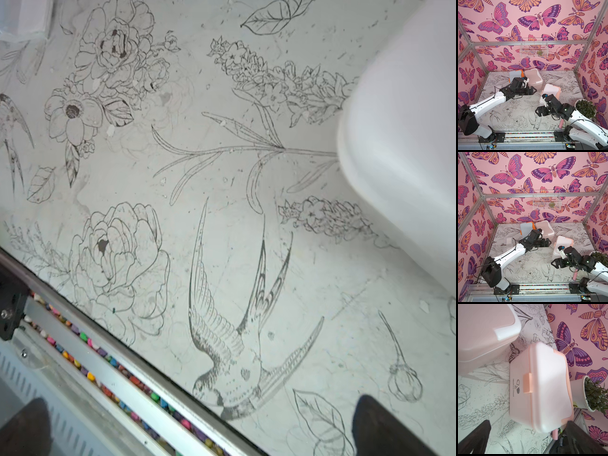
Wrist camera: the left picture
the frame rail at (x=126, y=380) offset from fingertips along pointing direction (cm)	16.0
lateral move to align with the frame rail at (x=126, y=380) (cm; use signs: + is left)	7.4
